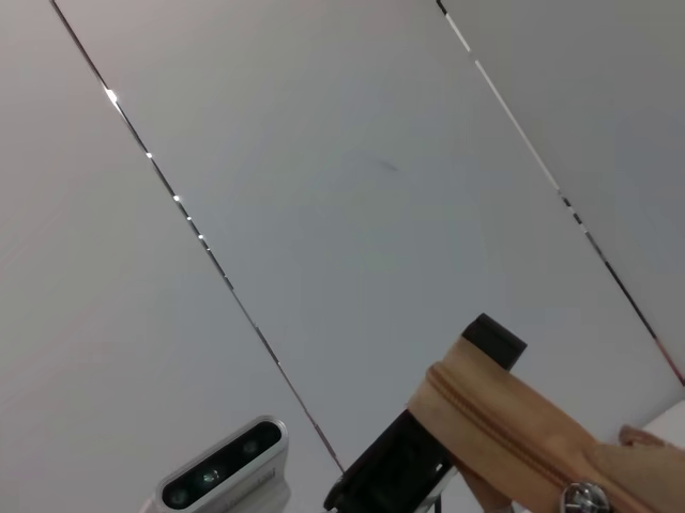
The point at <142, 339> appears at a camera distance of 73.6 centimetres.
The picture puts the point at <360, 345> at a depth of 76.1 centimetres.
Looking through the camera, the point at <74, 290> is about 73.3 centimetres away.
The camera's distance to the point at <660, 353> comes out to 79.4 centimetres.
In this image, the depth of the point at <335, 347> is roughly 75.8 centimetres.
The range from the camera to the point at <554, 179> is 80.0 centimetres.
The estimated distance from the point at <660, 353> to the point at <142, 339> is 61.4 centimetres.
